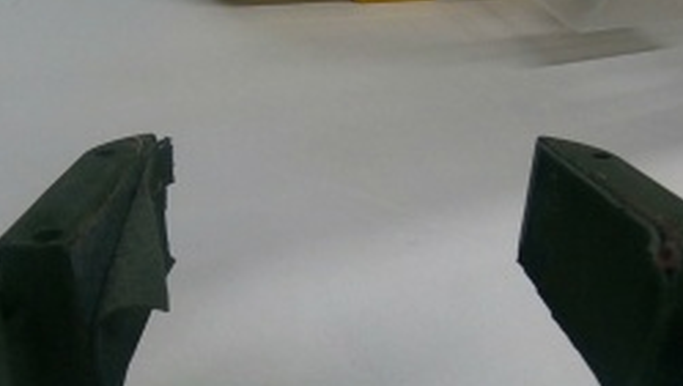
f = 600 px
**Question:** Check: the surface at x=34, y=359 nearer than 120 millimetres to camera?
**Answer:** Yes

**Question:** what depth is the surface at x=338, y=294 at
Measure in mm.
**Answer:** 170 millimetres

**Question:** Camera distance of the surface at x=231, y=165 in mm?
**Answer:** 198 millimetres

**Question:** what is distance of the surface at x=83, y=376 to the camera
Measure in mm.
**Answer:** 75 millimetres

